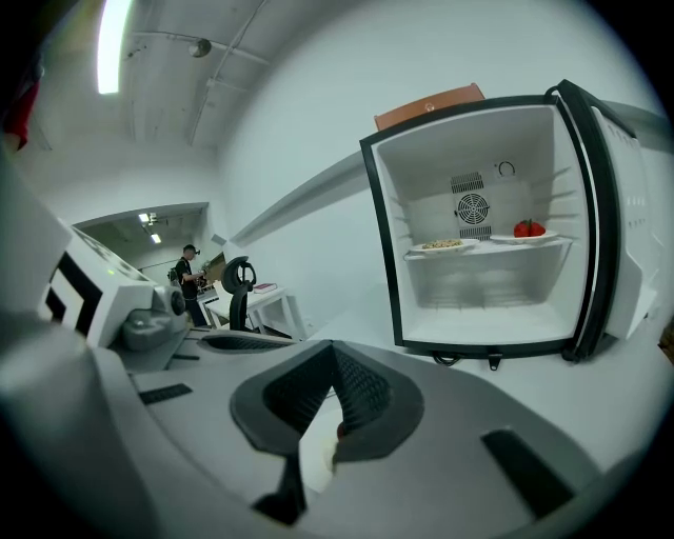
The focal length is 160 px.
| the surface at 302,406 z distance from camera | 7.1 cm |
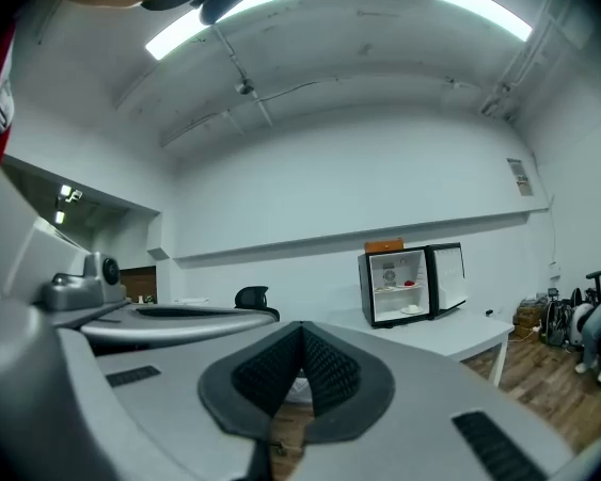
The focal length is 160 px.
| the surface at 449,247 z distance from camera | 89.8 cm |
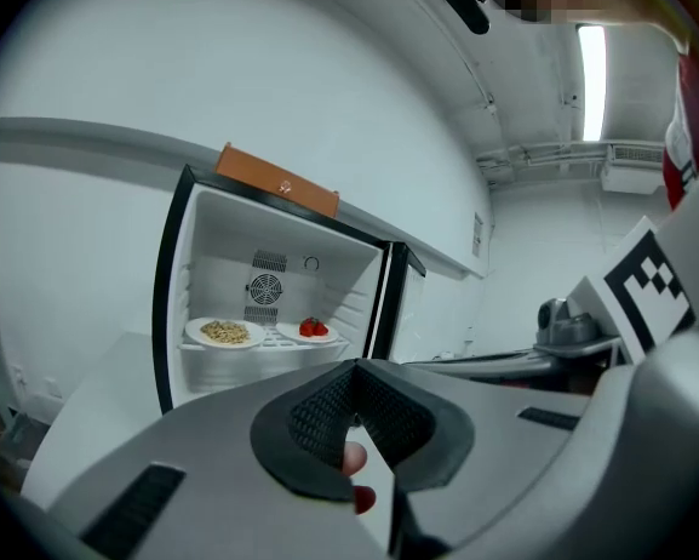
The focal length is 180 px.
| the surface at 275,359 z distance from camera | 50.0 cm |
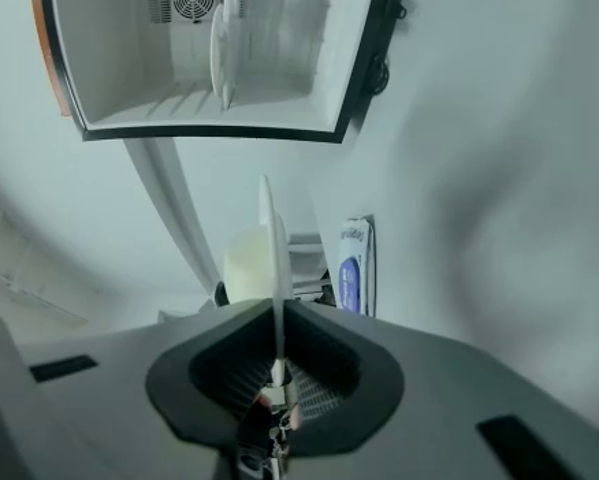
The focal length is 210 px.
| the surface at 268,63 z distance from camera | 34.2 cm |
